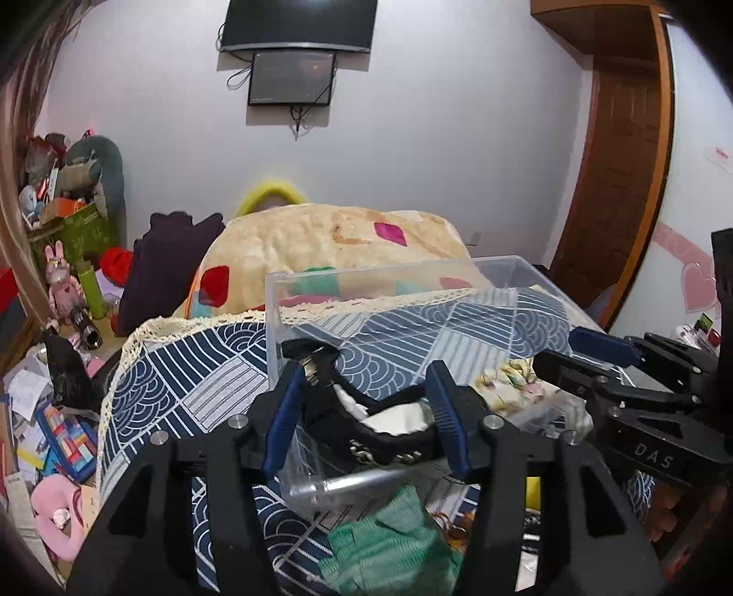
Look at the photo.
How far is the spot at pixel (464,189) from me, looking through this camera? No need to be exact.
Approximately 159 centimetres.
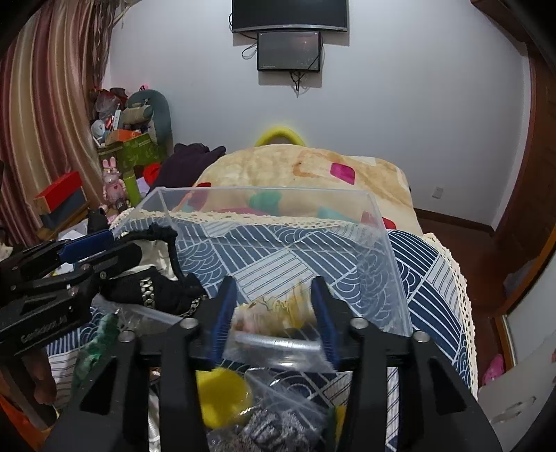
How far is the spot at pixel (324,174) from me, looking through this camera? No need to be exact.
Approximately 63 centimetres.
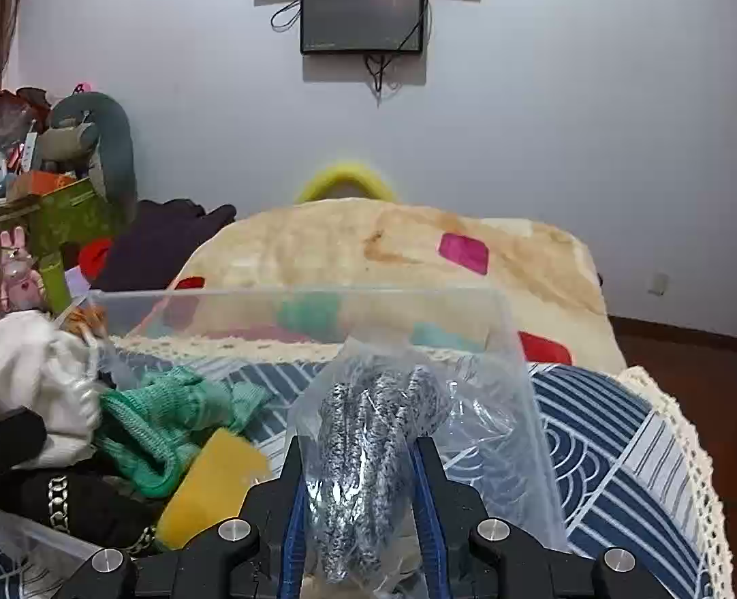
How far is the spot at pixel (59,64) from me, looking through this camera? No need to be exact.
Approximately 131 centimetres.
